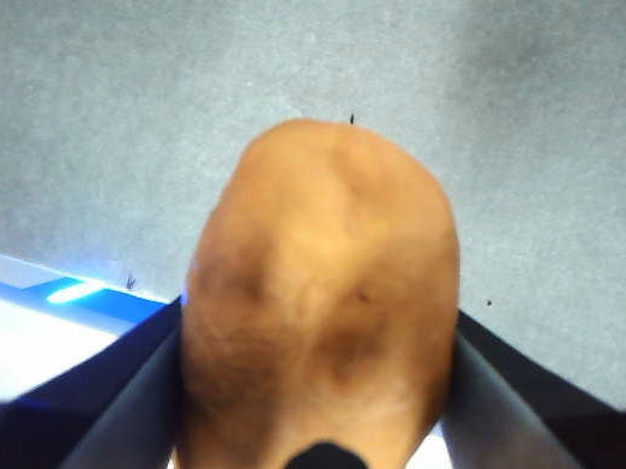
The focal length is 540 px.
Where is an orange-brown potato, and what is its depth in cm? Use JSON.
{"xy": [321, 310], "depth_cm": 8.5}
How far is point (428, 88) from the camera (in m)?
0.292
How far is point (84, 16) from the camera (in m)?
0.313
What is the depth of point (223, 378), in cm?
9.0
